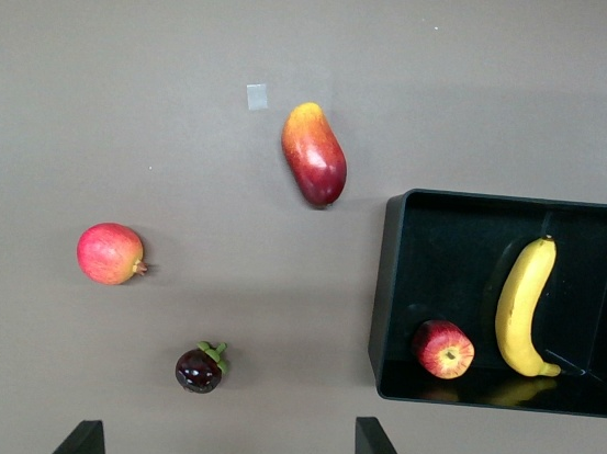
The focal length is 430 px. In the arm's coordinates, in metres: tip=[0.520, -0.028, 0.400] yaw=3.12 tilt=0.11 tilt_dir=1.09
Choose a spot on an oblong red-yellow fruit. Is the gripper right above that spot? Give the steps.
Oblong red-yellow fruit: pixel (313, 152)
Spot straight below the gripper: (266, 257)
Error right in the picture ≈ 0.057 m
Error up in the picture ≈ 0.128 m
Picture right, in the arm's axes = (cos(yaw), sin(yaw)) = (cos(3.12), sin(3.12)) = (-1.000, 0.022)
Picture up, in the arm's axes = (-sin(yaw), cos(yaw)) = (-0.022, -1.000)
Move = error right * picture right + error up * picture up = 0.057 * (-1.000, 0.022) + 0.128 * (-0.022, -1.000) = (-0.060, -0.127) m
Goal = tip + move = (0.520, -0.028) + (-0.060, -0.127) = (0.460, -0.155) m
Distance to move = sqrt((-0.060)^2 + (-0.127)^2) = 0.140 m
Lined up (within 0.02 m)? 0.140 >= 0.02, so no
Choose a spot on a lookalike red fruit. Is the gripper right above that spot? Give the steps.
Lookalike red fruit: pixel (110, 249)
Spot straight below the gripper: (266, 257)
Error right in the picture ≈ -0.183 m
Error up in the picture ≈ 0.022 m
Picture right, in the arm's axes = (cos(yaw), sin(yaw)) = (cos(3.12), sin(3.12)) = (-1.000, 0.022)
Picture up, in the arm's axes = (-sin(yaw), cos(yaw)) = (-0.022, -1.000)
Move = error right * picture right + error up * picture up = -0.183 * (-1.000, 0.022) + 0.022 * (-0.022, -1.000) = (0.183, -0.026) m
Goal = tip + move = (0.520, -0.028) + (0.183, -0.026) = (0.703, -0.054) m
Distance to move = sqrt(0.183^2 + (-0.026)^2) = 0.185 m
Lined up (within 0.02 m)? 0.185 >= 0.02, so no
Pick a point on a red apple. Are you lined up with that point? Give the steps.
Red apple: pixel (442, 348)
Spot straight below the gripper: (266, 257)
Error right in the picture ≈ 0.216 m
Error up in the picture ≈ -0.105 m
Picture right, in the arm's axes = (cos(yaw), sin(yaw)) = (cos(3.12), sin(3.12)) = (-1.000, 0.022)
Picture up, in the arm's axes = (-sin(yaw), cos(yaw)) = (-0.022, -1.000)
Move = error right * picture right + error up * picture up = 0.216 * (-1.000, 0.022) + (-0.105) * (-0.022, -1.000) = (-0.214, 0.110) m
Goal = tip + move = (0.520, -0.028) + (-0.214, 0.110) = (0.306, 0.082) m
Distance to move = sqrt((-0.214)^2 + 0.110^2) = 0.241 m
Lined up (within 0.02 m)? 0.241 >= 0.02, so no
